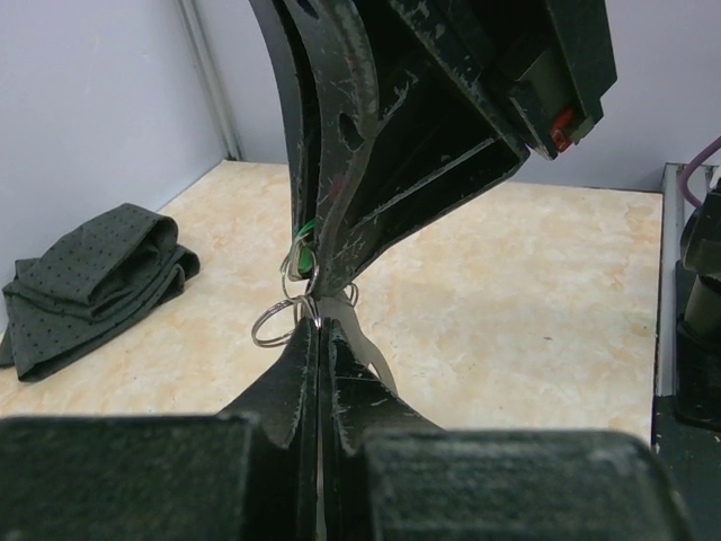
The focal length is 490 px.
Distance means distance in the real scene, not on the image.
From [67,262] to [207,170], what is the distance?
1.253 feet

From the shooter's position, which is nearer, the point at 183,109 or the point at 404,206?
the point at 404,206

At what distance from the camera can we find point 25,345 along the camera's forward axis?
1.716 ft

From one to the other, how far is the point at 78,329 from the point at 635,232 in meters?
0.653

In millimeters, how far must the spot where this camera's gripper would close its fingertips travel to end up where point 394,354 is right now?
339

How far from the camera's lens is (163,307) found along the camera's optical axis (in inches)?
23.10

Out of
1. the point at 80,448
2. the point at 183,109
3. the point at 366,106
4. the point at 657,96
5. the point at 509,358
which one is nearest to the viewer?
the point at 80,448

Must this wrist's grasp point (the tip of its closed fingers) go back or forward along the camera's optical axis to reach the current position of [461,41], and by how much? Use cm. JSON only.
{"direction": "back", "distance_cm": 5.6}

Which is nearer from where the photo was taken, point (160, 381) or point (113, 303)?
point (160, 381)

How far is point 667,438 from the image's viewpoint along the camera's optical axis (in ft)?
1.237

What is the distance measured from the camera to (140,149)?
77.5 centimetres

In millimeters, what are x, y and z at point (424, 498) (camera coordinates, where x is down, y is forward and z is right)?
(14, 31, 4)

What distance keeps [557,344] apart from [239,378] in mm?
305

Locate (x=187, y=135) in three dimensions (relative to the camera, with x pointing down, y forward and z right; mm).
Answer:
(-244, 857, -314)

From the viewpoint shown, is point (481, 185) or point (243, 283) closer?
point (481, 185)

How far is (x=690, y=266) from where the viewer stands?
375mm

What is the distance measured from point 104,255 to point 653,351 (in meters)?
0.604

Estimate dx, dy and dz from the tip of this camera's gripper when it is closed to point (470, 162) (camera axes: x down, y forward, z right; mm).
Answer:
(-52, 0, 45)

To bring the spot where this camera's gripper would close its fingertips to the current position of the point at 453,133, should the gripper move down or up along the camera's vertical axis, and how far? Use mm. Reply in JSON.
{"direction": "up", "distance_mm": 56}

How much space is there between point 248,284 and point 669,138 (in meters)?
0.566

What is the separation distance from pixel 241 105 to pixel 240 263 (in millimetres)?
399

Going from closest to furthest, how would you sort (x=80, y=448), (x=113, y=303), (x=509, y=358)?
(x=80, y=448) → (x=509, y=358) → (x=113, y=303)

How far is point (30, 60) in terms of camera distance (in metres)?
0.600

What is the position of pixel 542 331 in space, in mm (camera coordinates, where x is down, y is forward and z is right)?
(58, 476, 171)

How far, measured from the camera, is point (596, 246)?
567 mm

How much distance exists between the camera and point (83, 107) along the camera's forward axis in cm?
67.6

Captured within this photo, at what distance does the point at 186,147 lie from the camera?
33.94 inches
